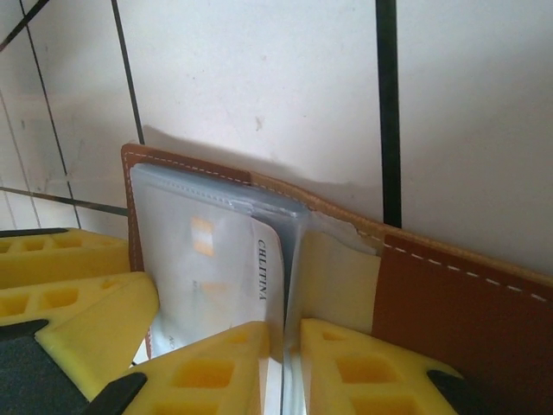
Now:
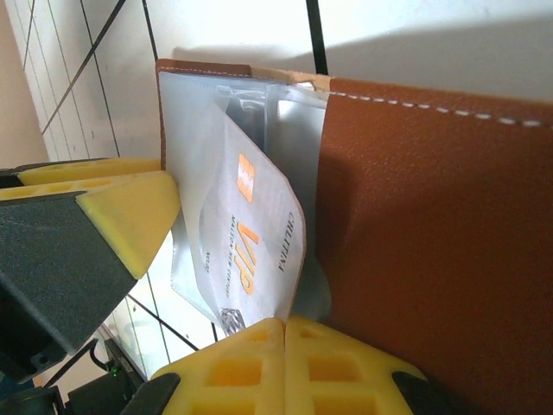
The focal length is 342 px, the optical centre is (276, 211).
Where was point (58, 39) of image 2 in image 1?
out of view
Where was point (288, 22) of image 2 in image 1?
[341, 50]
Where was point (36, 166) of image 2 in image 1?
out of view
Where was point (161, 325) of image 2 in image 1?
hidden
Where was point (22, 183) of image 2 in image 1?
out of view
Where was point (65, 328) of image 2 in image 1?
out of view
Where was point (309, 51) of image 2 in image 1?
[371, 94]
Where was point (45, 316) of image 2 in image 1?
out of view
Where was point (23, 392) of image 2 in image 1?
out of view
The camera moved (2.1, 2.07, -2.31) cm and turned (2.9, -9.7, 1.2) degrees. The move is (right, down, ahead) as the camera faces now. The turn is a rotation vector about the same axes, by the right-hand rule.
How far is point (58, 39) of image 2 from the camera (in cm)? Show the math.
Match in image 1: out of view, so can't triangulate
Depth by eye ≈ 30.1 cm
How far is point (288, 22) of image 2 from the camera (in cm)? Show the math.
Match in image 1: (341, 50)
Lens distortion: small
Without the rotation = (341, 50) rotated by (-2.9, 9.7, -1.2) degrees = (398, 62)
Disparity in x = 398 - 288 = 110 px
Pixels from centre = 398 - 276 = 122 px
Depth = (focal length * move right - pixels from centre * move ahead) / disparity = (342 * 2.1 - 122 * (-2.31)) / 110 = (718.2 - (-281.82)) / 110 = 1000.02 / 110 = 9.1 cm
